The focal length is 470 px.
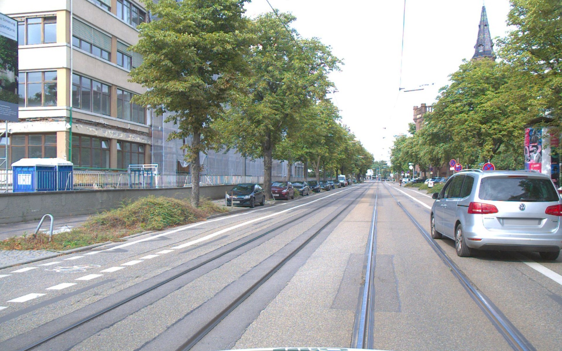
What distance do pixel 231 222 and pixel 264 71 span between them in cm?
1839

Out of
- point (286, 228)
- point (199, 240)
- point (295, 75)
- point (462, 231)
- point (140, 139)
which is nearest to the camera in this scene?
point (462, 231)

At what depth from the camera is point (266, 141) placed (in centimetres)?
3410

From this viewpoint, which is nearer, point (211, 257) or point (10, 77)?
point (211, 257)

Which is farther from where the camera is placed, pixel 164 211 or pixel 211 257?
pixel 164 211

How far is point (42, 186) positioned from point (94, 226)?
577cm

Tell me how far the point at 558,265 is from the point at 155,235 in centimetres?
1059

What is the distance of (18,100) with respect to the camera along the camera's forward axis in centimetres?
1701

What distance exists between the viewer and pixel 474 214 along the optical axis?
8675mm

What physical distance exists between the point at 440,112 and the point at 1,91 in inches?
1263

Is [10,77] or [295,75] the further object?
[295,75]

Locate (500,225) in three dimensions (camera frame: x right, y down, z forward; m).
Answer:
(3.75, 0.88, 8.25)

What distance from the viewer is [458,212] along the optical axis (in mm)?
9812

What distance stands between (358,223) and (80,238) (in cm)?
879

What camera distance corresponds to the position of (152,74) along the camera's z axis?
1940 cm

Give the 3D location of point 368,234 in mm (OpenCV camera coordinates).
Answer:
(2301, 1640, 13160)

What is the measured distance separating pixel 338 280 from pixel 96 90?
133 feet

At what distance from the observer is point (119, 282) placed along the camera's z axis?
7393mm

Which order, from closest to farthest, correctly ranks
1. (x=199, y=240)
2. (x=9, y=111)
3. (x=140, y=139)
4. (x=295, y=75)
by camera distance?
(x=199, y=240)
(x=9, y=111)
(x=295, y=75)
(x=140, y=139)

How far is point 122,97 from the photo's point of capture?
40.3 m

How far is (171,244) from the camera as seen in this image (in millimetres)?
11984

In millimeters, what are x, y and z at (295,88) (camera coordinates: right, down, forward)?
(664, -5287, 31070)

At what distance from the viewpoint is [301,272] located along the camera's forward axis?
763cm
